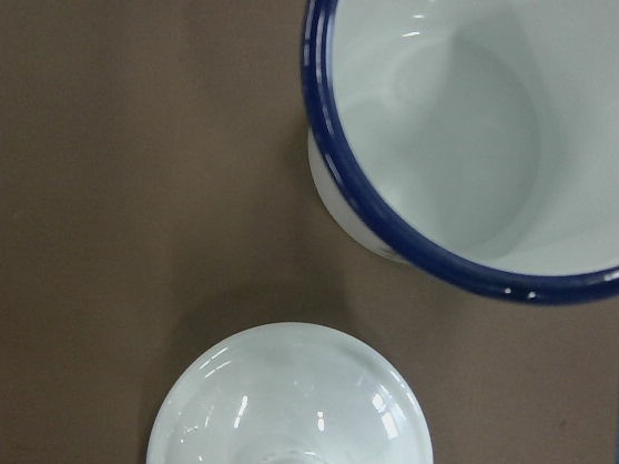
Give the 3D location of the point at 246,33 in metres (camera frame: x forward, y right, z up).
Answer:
(0.212, -0.026, 0.082)

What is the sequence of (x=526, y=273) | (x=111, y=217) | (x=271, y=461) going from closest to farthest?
(x=526, y=273)
(x=271, y=461)
(x=111, y=217)

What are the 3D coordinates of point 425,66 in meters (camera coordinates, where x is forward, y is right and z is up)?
(0.204, 0.046, 0.065)

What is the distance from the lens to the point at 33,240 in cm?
20.6

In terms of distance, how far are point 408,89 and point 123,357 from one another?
15.7 centimetres

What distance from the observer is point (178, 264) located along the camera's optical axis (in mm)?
208

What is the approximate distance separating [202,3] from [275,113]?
0.055 m

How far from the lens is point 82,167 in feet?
0.683

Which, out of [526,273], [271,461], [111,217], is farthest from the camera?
[111,217]

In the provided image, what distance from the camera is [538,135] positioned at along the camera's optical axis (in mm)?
192

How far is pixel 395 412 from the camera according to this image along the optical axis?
0.194 m

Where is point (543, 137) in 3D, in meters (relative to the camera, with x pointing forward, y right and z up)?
(0.190, 0.085, 0.035)

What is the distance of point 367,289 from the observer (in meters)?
0.211

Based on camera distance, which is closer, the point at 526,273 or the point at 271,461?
the point at 526,273

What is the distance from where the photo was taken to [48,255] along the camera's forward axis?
0.206 m

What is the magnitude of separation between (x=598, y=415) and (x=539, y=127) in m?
0.121

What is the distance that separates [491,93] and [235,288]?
0.417 feet

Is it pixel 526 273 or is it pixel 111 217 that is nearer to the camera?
pixel 526 273

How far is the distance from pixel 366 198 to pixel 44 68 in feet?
0.550

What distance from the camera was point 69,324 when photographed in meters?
0.206

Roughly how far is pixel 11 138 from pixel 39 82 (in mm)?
26

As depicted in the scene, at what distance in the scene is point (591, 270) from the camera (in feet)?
0.393
